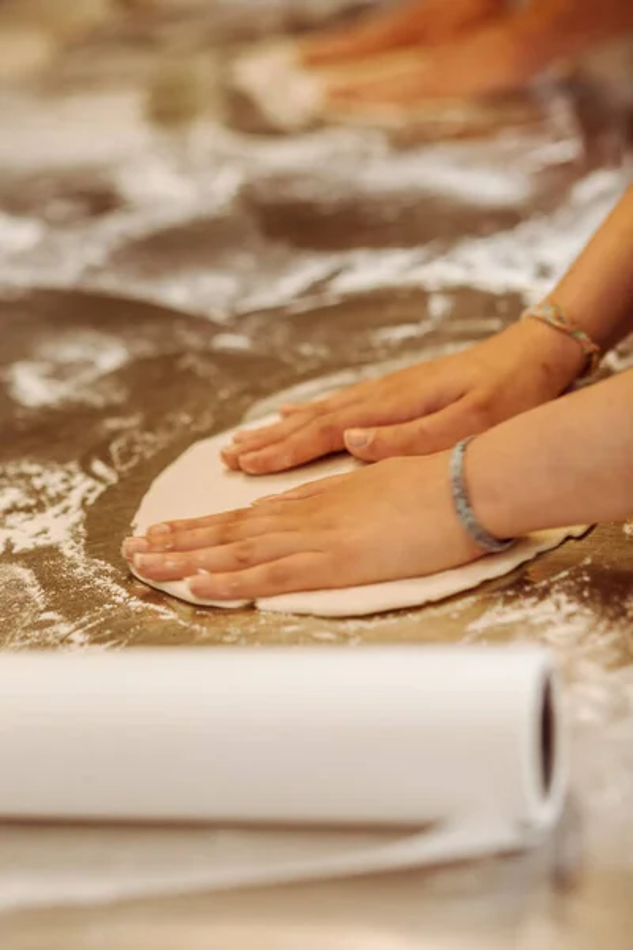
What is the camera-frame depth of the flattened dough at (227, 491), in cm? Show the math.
Edges: (133, 573), (585, 528)
Actual span across the view ≈ 22.1 cm
Span in the image = sqrt((585 - 133)^2 + (573 - 528)^2) = 454 px
Focal length ≈ 2710 px
Depth = focal length * actual span / span in the image = 2710 * 22.1 / 454 = 131.9 cm
